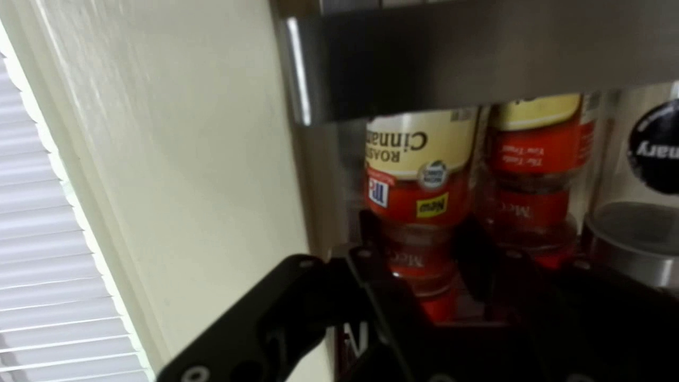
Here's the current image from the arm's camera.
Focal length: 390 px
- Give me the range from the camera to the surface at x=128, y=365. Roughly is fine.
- Around 36 cm.
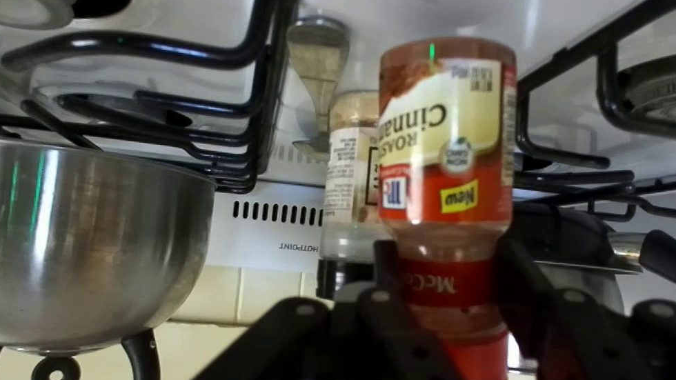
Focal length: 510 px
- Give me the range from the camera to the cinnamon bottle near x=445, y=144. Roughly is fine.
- Around 15 cm.
